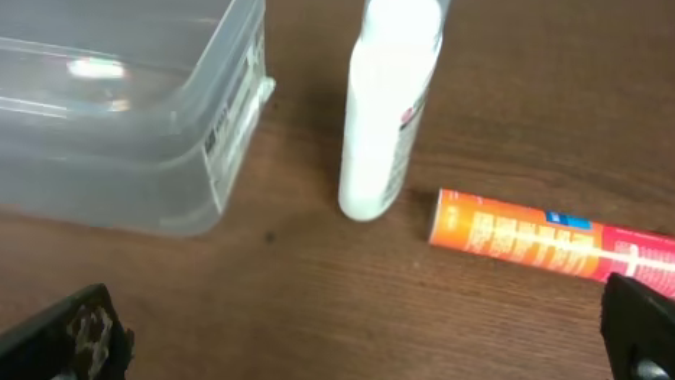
what's the forward distance to the container located at x=78, y=84 from the fingertips along the approach axis
Use cm.
Answer:
21.0 centimeters
How far is the container located at x=78, y=84 laterally from where the fingertips are in cm?
Answer:
16.7 centimeters left
